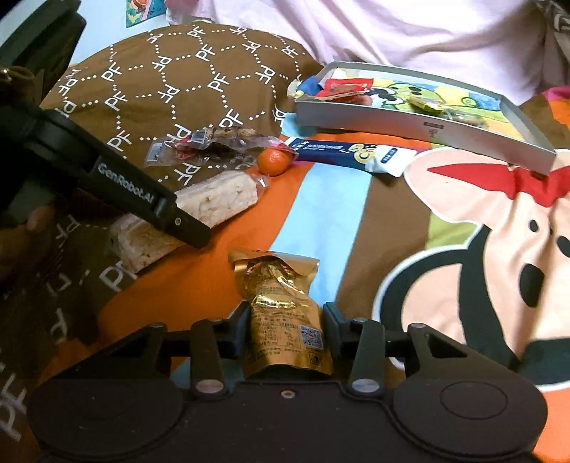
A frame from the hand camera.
Q: What's the depth to the point at (75,249)?
Options: 8.0 cm | 81.2 cm | 17.3 cm | 37.4 cm
A: 17.3 cm
Q: What's the depth to the point at (227,337)?
Options: 6.0 cm | 15.1 cm | 9.5 cm | 3.8 cm
A: 9.5 cm
Q: What's the depth to the point at (485,344)?
Options: 28.8 cm | 12.4 cm | 18.9 cm
A: 12.4 cm
Q: What's the depth to the point at (67,323)?
Options: 3.4 cm | 6.5 cm | 12.2 cm | 1.8 cm
A: 12.2 cm
